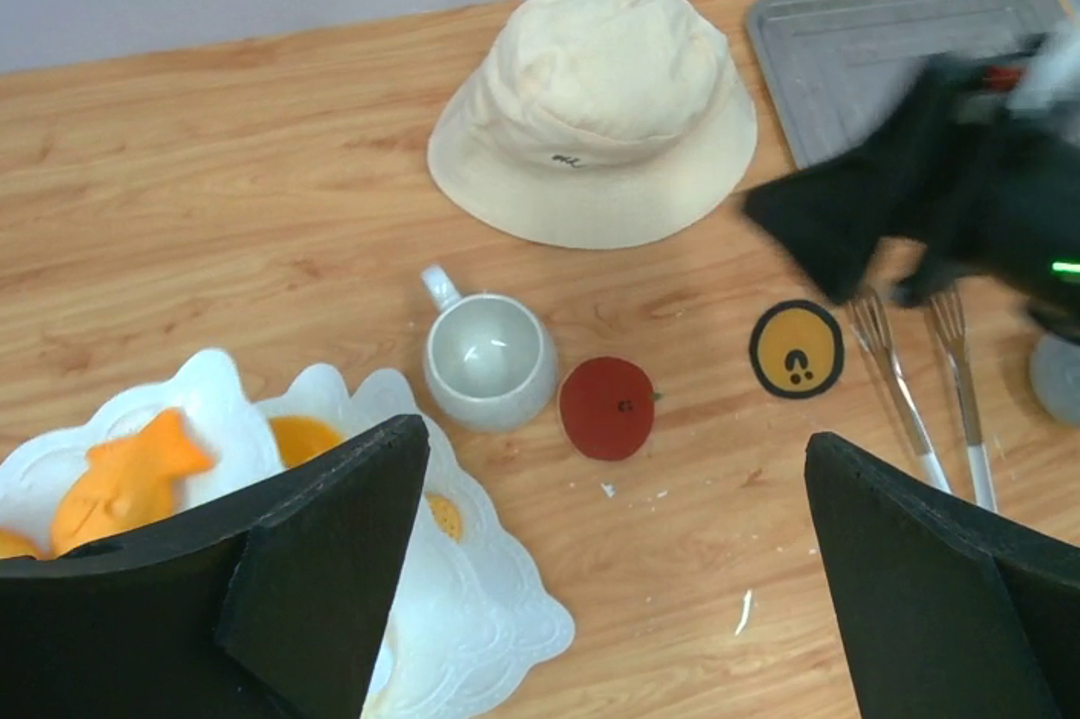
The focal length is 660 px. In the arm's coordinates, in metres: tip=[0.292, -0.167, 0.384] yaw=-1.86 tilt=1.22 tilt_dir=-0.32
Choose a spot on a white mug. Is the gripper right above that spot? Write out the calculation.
White mug: at (490, 351)
Spot straight below the gripper: (572, 549)
Offset right in the picture ≈ -0.065 m
Offset up in the picture ≈ 0.131 m
Picture right, in the arm's axes = (cos(yaw), sin(yaw)) = (cos(-1.86), sin(-1.86)) = (-0.285, -0.958)
Picture up, in the arm's axes = (-sin(yaw), cos(yaw)) = (0.958, -0.285)
Move = offset right · picture right + offset up · picture up = -0.065 · (-0.285, -0.958) + 0.131 · (0.958, -0.285) = (0.144, 0.025) m
New position = tip + move = (0.292, -0.167) + (0.144, 0.025) = (0.436, -0.142) m
Distance to move = √(0.144² + 0.025²) = 0.146 m
Lined up (within 0.02 m)? 0.146 ≥ 0.02, so no
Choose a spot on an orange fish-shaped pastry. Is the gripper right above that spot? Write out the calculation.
Orange fish-shaped pastry: at (117, 501)
Spot straight below the gripper: (572, 549)
Offset right in the picture ≈ -0.168 m
Offset up in the picture ≈ -0.005 m, after correcting for the viewing angle (in raw pixels, the point is above the landing spot)
Picture right, in the arm's axes = (cos(yaw), sin(yaw)) = (cos(-1.86), sin(-1.86)) = (-0.285, -0.958)
Picture up, in the arm's axes = (-sin(yaw), cos(yaw)) = (0.958, -0.285)
Move = offset right · picture right + offset up · picture up = -0.168 · (-0.285, -0.958) + (-0.005) · (0.958, -0.285) = (0.043, 0.162) m
New position = tip + move = (0.292, -0.167) + (0.043, 0.162) = (0.335, -0.005) m
Distance to move = √(0.043² + 0.162²) = 0.168 m
Lined up (within 0.02 m)? 0.168 ≥ 0.02, so no
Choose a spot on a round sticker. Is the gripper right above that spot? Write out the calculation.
Round sticker: at (797, 351)
Spot straight below the gripper: (572, 549)
Offset right in the picture ≈ 0.184 m
Offset up in the picture ≈ 0.165 m
Picture right, in the arm's axes = (cos(yaw), sin(yaw)) = (cos(-1.86), sin(-1.86)) = (-0.285, -0.958)
Picture up, in the arm's axes = (-sin(yaw), cos(yaw)) = (0.958, -0.285)
Move = offset right · picture right + offset up · picture up = 0.184 · (-0.285, -0.958) + 0.165 · (0.958, -0.285) = (0.106, -0.223) m
New position = tip + move = (0.292, -0.167) + (0.106, -0.223) = (0.398, -0.390) m
Distance to move = √(0.106² + (-0.223)²) = 0.247 m
Lined up (within 0.02 m)? 0.247 ≥ 0.02, so no
